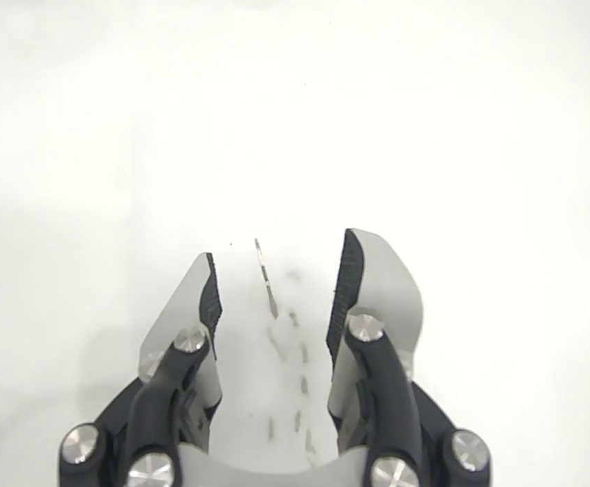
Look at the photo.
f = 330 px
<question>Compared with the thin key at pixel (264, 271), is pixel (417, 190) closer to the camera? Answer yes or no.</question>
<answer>no</answer>
